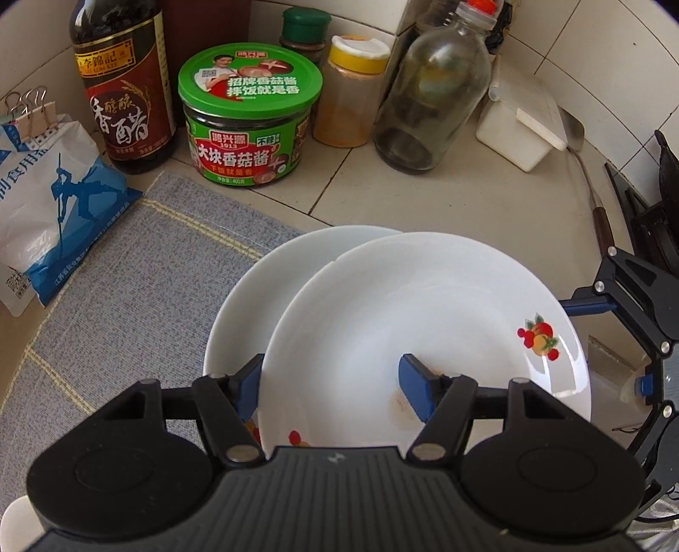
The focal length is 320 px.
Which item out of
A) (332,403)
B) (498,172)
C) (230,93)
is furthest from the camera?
(498,172)

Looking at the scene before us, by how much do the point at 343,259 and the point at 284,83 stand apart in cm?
13.5

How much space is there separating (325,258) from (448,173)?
0.19 meters

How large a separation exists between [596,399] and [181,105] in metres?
0.48

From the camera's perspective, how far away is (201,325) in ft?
0.59

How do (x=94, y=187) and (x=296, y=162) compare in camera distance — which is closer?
(x=94, y=187)

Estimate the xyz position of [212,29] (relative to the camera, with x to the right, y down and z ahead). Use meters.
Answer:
(-0.102, -0.210, 0.183)

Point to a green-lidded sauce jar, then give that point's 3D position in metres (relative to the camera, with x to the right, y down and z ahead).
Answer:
[250,114], at (-0.051, -0.101, 0.164)

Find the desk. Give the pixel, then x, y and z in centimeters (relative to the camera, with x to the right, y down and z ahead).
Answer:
(466, 199), at (12.5, -8.2, 27.9)

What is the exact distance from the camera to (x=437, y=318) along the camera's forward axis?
16.5 centimetres

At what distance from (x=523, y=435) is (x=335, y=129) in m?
0.26

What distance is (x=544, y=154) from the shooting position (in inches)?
11.53

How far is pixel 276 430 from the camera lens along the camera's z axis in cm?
12.4

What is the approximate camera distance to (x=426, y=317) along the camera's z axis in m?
0.16

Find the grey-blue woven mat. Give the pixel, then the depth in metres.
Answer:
[140,272], 0.182 metres

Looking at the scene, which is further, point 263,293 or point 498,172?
point 498,172

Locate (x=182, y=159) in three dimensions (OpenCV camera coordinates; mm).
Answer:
(-127, -103, 226)

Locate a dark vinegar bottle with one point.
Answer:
(123, 84)

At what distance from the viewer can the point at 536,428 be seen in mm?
61

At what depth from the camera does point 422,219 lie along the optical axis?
0.25 metres

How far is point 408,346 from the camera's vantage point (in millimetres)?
160
